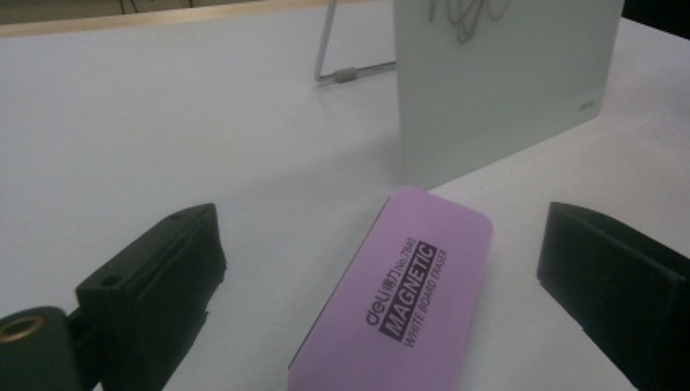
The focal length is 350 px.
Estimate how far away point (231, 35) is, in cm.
34.7
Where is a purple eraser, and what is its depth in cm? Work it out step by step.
Position in the image: (384, 342)
Edge pixels: (338, 286), (471, 317)
Apparent size = √((471 − 338)² + (317 − 286)²) = 137 px
Real size ≈ 5.2 cm
Depth = focal length × real size / apparent size = 350 × 5.2 / 137 = 13.3 cm
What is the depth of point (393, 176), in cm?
22.5
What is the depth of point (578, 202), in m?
0.23
